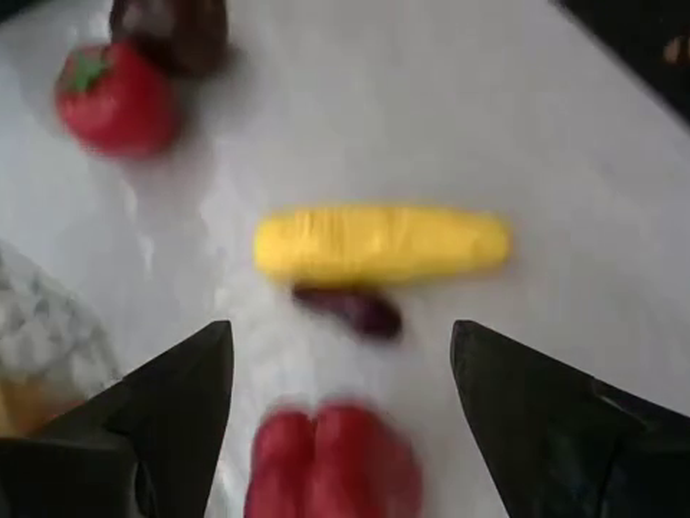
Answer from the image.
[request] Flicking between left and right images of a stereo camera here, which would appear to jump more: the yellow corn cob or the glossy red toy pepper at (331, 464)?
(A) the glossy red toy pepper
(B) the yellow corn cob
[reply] A
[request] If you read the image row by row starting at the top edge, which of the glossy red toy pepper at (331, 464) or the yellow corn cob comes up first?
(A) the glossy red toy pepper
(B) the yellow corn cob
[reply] B
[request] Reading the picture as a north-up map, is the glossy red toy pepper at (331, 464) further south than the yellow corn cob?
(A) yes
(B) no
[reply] A
